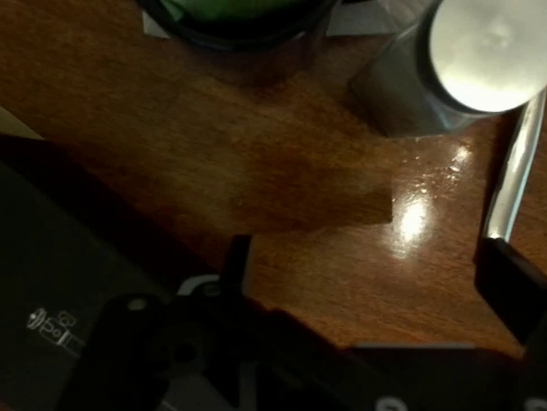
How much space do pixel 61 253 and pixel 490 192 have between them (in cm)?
22.1

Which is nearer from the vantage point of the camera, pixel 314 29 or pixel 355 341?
pixel 314 29

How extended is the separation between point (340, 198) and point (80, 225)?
134 mm

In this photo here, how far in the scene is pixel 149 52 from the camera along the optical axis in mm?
227

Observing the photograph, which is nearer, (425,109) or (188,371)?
(188,371)

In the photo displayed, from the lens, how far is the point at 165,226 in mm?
241

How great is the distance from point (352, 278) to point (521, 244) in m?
0.099

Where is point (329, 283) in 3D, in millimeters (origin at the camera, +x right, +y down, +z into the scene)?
(33, 46, 244)

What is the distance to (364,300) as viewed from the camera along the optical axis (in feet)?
0.804

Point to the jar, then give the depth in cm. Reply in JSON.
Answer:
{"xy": [466, 63], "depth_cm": 12.5}

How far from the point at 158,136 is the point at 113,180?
3.6 cm

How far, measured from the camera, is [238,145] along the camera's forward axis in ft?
0.767

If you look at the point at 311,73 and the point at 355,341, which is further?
the point at 355,341

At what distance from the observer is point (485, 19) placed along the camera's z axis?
122mm

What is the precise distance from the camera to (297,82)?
229 millimetres

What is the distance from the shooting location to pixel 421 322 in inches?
9.68

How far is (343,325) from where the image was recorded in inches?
9.74

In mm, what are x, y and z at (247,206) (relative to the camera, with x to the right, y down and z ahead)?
(-15, 0, 239)
